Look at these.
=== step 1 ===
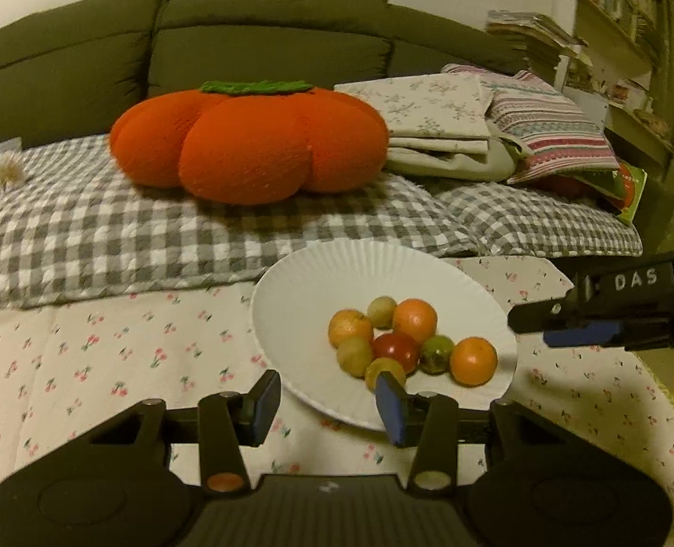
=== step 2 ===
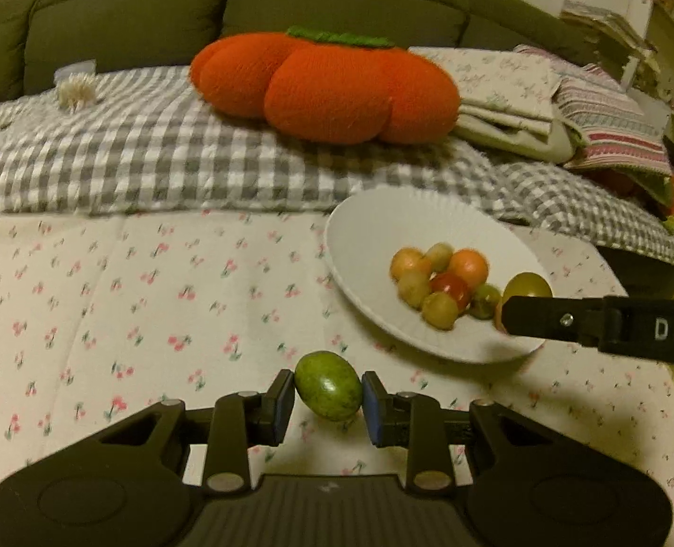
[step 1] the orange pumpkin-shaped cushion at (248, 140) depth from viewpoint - 30.1 cm
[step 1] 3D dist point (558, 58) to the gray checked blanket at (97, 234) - 141.0 cm
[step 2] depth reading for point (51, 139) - 29.9 cm
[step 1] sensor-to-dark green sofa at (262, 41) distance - 68.1 cm
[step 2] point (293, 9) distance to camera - 64.9 cm
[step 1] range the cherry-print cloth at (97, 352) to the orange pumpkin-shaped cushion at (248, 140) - 22.9 cm
